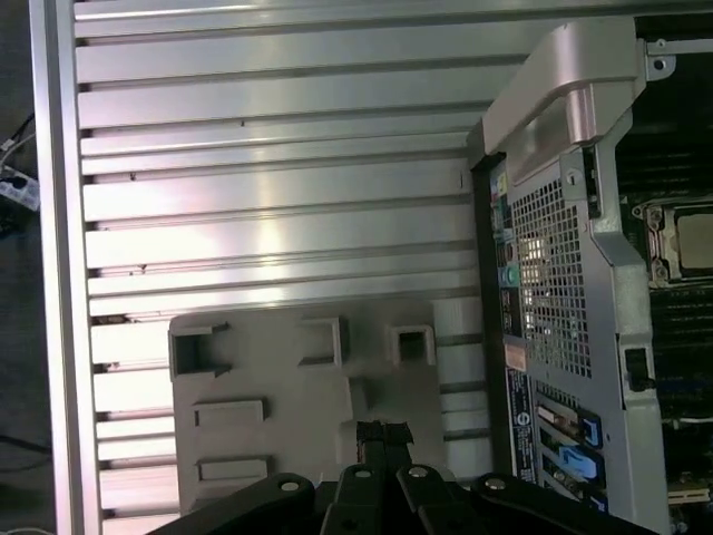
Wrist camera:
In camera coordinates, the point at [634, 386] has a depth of 20 cm.
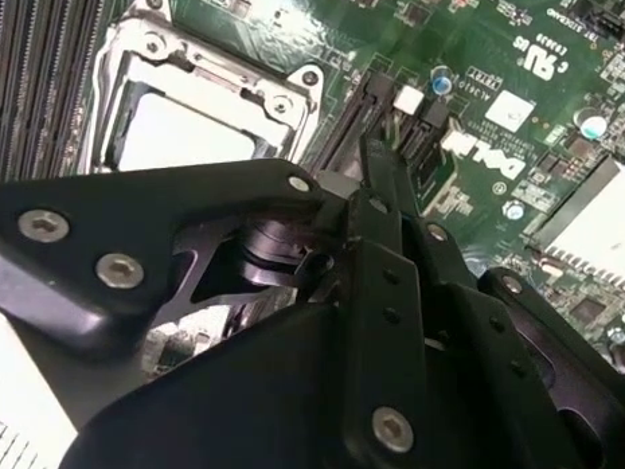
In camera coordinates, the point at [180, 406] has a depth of 6 cm.
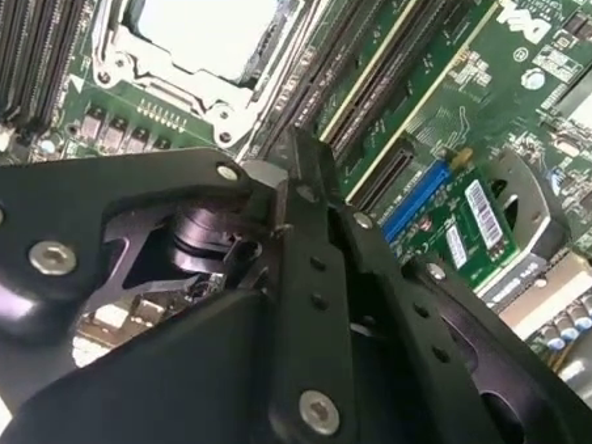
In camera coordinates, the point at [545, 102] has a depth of 20 cm.
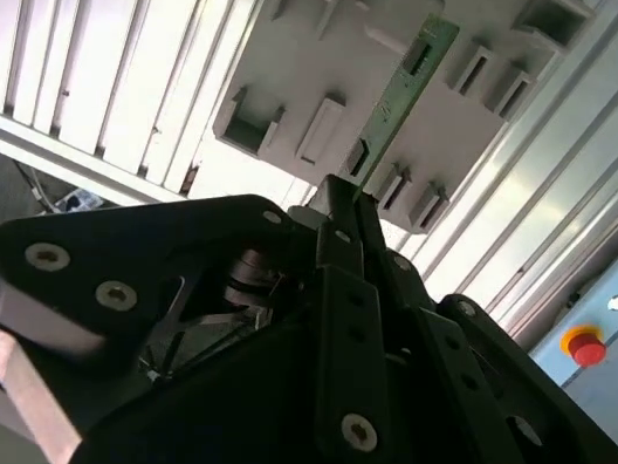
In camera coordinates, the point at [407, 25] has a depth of 21 cm.
